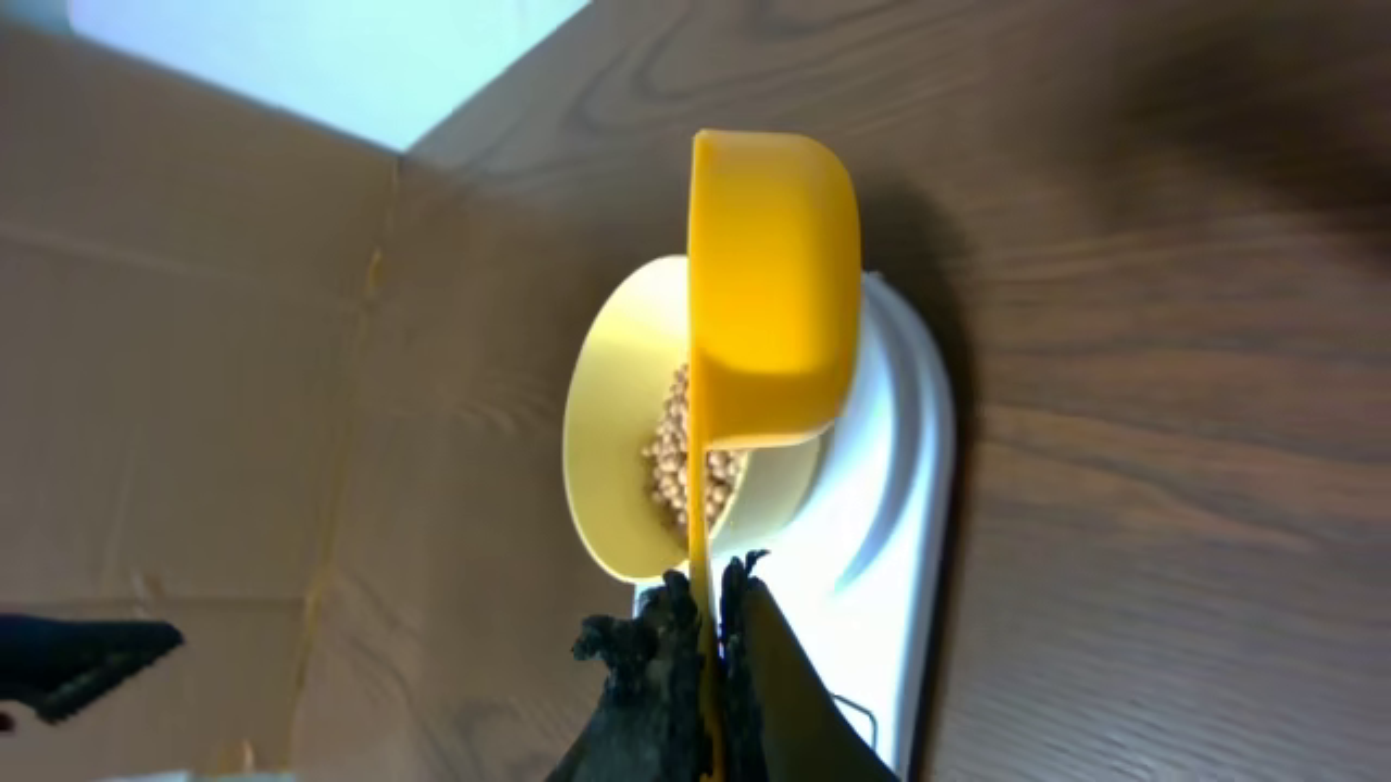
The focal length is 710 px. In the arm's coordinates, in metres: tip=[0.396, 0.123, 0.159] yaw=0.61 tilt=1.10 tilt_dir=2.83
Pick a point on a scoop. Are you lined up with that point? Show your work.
Scoop: pixel (772, 285)
Where the gripper would land if lowered straight down: (1147, 649)
Gap right in the picture ≈ 0.011 m, ignoring height (the point only appears left of the landing spot because of the viewpoint)
Gap up in the picture ≈ 0.054 m
Picture right, in the arm's axes = (cos(yaw), sin(yaw)) = (cos(0.61), sin(0.61)) = (0.820, 0.573)
Picture up, in the arm's axes = (-sin(yaw), cos(yaw)) = (-0.573, 0.820)
Move = gap right × picture right + gap up × picture up = 0.011 × (0.820, 0.573) + 0.054 × (-0.573, 0.820) = (-0.022, 0.051) m
New position = tip + move = (0.396, 0.123) + (-0.022, 0.051) = (0.374, 0.174) m
Length of the move = √((-0.022)² + 0.051²) = 0.056 m
Lined up (within 0.02 m)? 0.056 ≥ 0.02, so no
